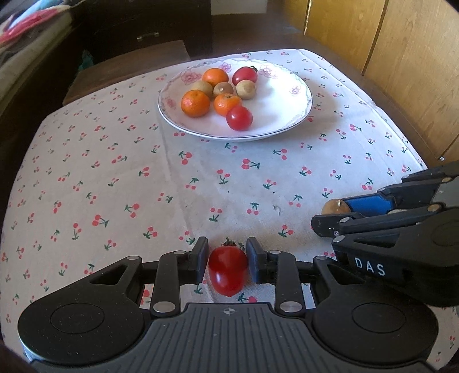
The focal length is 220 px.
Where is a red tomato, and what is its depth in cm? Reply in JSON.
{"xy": [239, 118], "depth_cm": 21.3}
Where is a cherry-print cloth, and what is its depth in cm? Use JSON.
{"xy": [109, 184], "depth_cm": 20.3}
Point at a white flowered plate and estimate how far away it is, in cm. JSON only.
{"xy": [281, 102], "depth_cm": 25.5}
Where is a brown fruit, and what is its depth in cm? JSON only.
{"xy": [335, 206], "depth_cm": 16.3}
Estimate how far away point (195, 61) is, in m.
0.333
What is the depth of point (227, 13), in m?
0.953
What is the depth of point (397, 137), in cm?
23.3
